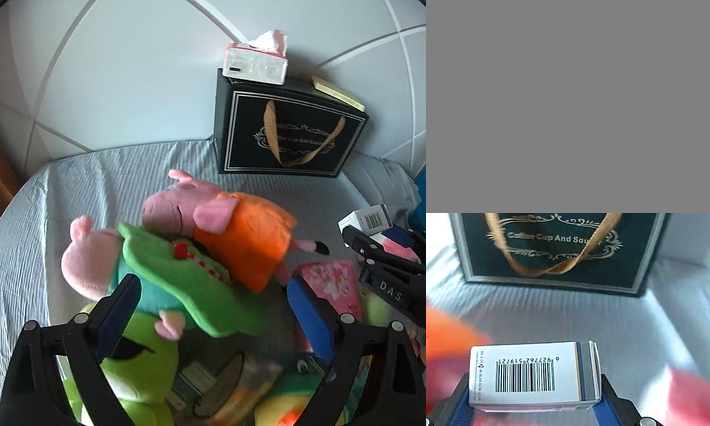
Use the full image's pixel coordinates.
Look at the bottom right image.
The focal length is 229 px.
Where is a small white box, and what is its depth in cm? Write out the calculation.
Position in the image: (534, 378)
Opposite edges: (468, 380), (600, 374)
Size in the image = √((600 - 468)² + (380 - 374)²) = 132 px
True size ≈ 6.0 cm
Depth = focal length × true size / size in the image = 229 × 6.0 / 132 = 10.4 cm
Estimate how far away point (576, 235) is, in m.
0.285
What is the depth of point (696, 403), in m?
0.145
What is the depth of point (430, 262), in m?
0.400
